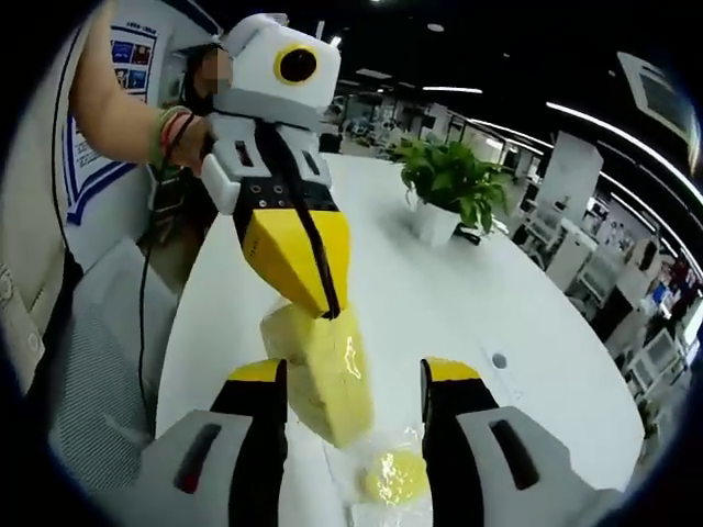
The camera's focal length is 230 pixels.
[request] Out of point (450, 315) and point (508, 372), which is closer in? Reply in plain English.
[reply] Should be point (508, 372).
[request] Is point (428, 146) nearer than 50 inches to the camera or not?
[reply] yes
[request] i need the depth for point (296, 443)
No need to be exact. Reply in plain English.
[reply] 9 inches.
[request] Camera-to-point (490, 192) range? No need to be exact. Reply in plain English.
[reply] It's about 21 inches away.
